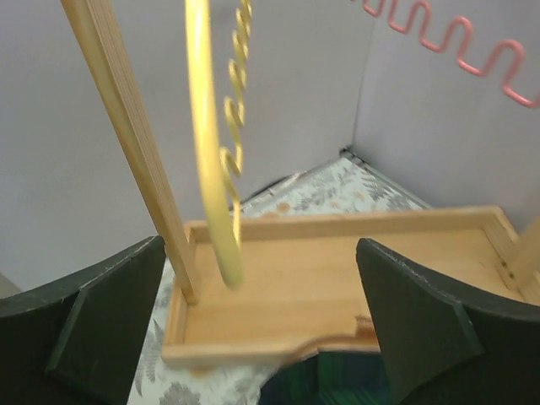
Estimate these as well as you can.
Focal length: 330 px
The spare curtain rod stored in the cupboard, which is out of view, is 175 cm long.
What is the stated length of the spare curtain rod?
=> The spare curtain rod is stated to be 175 cm long.
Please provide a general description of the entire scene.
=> A shallow wooden tray rests on a pale patterned surface with plain grey walls behind it. A wooden upright and a yellow bar with a wavy strand beside it stand on the left, while a wavy pinkish-red piece appears at the upper right. Two dark gripper fingers extend into view from the lower corners, and a dark green item lies at the bottom.
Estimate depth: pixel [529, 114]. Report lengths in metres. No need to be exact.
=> It's roughly 0.48 metres from the lens.
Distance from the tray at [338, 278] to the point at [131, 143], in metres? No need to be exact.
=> Around 0.40 metres, point to point.
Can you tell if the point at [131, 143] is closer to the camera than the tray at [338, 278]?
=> Yep
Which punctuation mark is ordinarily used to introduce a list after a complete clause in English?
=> A colon is ordinarily used to introduce a list after a complete clause.
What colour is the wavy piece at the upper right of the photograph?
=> The wavy piece is pinkish red.
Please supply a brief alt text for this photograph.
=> Dark gripper fingers before a wooden tray
